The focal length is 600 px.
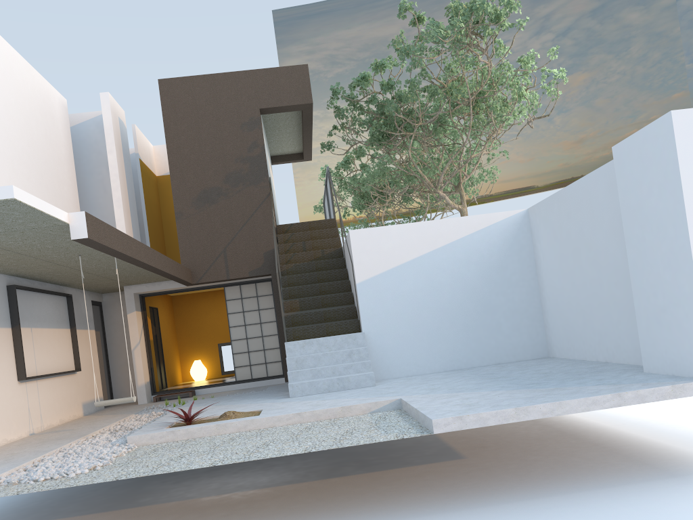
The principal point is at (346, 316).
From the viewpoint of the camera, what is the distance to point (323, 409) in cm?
631

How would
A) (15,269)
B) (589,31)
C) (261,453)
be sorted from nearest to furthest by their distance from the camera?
(261,453) → (15,269) → (589,31)

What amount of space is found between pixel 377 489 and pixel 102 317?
798 cm

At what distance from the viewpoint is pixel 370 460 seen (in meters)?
7.01

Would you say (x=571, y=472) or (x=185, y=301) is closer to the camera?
(x=571, y=472)

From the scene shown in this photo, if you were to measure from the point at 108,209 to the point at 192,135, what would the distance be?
244 centimetres

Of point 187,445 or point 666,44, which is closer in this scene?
point 187,445

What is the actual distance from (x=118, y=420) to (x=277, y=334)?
3.78 meters

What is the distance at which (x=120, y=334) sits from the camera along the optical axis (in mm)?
11741

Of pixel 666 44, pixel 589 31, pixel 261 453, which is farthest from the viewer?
pixel 589 31

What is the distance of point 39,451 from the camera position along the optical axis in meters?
6.34

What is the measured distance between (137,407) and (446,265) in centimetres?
584

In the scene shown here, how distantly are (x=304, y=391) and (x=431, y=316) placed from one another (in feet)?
7.41

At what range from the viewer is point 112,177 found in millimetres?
11018

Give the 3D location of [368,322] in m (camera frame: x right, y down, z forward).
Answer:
(0.32, 0.09, 8.78)

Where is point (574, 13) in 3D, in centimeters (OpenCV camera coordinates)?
(781, -1038, 2050)

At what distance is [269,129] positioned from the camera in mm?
12566

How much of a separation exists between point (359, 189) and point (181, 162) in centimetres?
669

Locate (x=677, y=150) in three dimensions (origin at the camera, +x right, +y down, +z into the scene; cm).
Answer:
(273, -137, 494)

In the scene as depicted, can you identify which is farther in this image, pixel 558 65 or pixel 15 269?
pixel 558 65

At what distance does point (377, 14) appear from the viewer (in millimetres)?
22959

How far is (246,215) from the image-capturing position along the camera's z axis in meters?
10.8

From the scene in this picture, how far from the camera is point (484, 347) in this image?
8.88 meters
